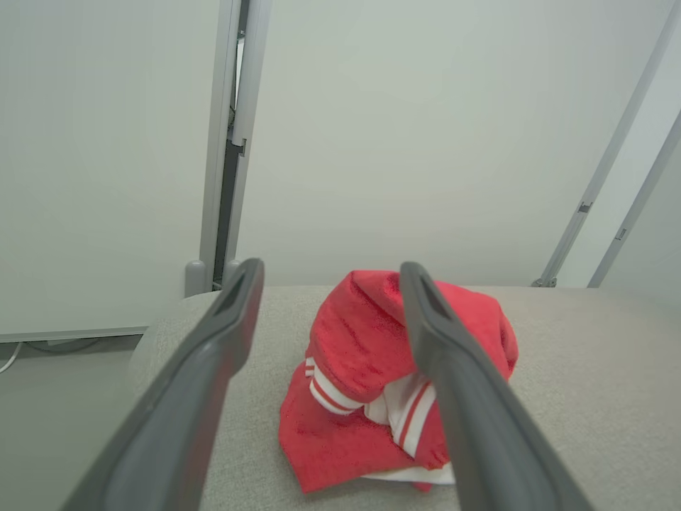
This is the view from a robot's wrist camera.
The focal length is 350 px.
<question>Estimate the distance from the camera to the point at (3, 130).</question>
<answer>0.49 metres</answer>
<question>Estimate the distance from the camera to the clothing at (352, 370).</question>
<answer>0.21 metres</answer>
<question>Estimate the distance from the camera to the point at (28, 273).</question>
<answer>0.60 metres</answer>
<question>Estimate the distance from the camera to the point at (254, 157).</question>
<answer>0.66 metres</answer>
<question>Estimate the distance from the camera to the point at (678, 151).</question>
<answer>0.94 metres</answer>
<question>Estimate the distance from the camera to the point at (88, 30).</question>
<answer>0.48 metres</answer>
